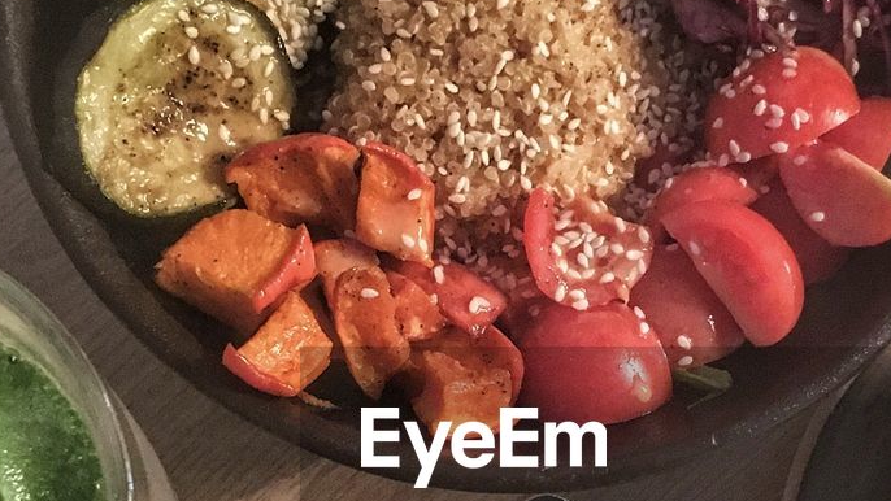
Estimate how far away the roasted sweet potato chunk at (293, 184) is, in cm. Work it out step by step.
Opposite edges: (227, 180), (358, 180)
True span: about 2.5 cm
Span in pixels = 358 - 227 = 131 px
Focal length: about 1670 px
Depth = focal length * true span / span in pixels = 1670 * 2.5 / 131 = 31.9 cm
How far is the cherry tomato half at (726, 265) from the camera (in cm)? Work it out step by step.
Opposite edges: (683, 205), (782, 340)
True span: about 3.1 cm
Span in pixels = sqrt((782 - 683)^2 + (340 - 205)^2) = 167 px
Depth = focal length * true span / span in pixels = 1670 * 3.1 / 167 = 31.0 cm
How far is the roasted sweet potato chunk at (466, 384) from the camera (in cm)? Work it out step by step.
Opposite edges: (409, 376), (522, 376)
True span: about 2.1 cm
Span in pixels = 522 - 409 = 113 px
Depth = focal length * true span / span in pixels = 1670 * 2.1 / 113 = 31.0 cm
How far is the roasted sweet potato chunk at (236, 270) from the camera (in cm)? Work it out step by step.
Opposite edges: (205, 314), (303, 227)
True span: about 2.4 cm
Span in pixels = sqrt((303 - 205)^2 + (314 - 227)^2) = 131 px
Depth = focal length * true span / span in pixels = 1670 * 2.4 / 131 = 30.6 cm
